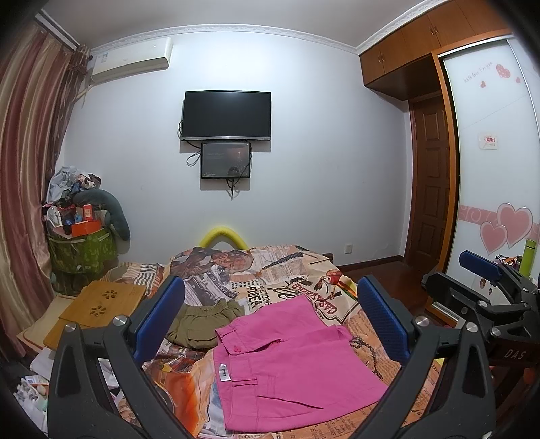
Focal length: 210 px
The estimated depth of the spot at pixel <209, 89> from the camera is 150 centimetres.
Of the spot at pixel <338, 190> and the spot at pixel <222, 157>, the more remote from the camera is the spot at pixel <338, 190>.
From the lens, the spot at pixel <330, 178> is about 190 centimetres away.
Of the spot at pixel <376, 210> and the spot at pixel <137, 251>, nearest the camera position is the spot at pixel <137, 251>.
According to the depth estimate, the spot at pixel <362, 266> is 218 centimetres from the camera.
